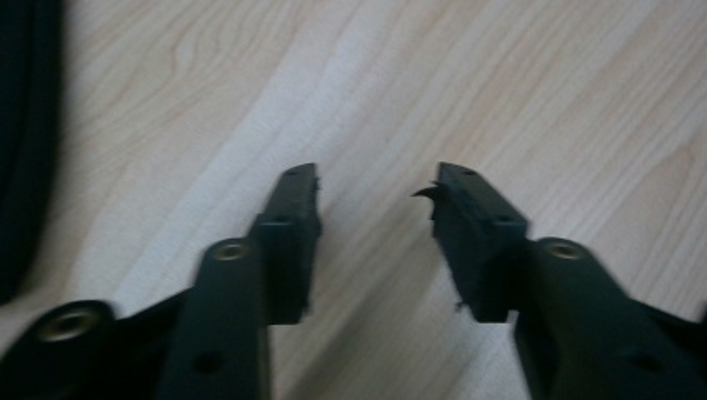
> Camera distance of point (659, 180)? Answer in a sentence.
Point (659, 180) sits 4.7 inches from the camera.
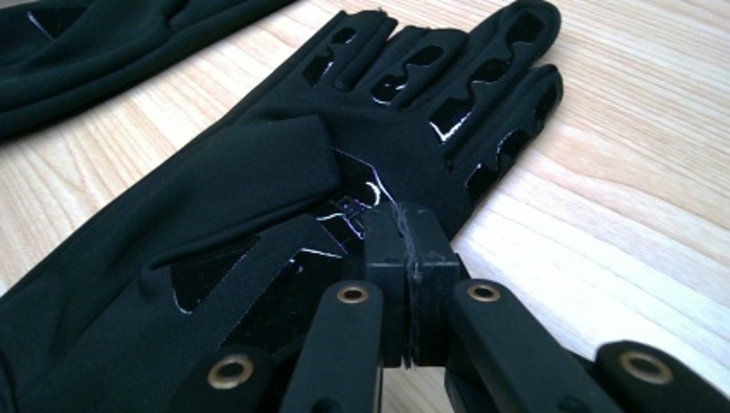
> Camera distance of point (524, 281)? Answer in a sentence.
Point (524, 281) sits 4.3 inches from the camera.
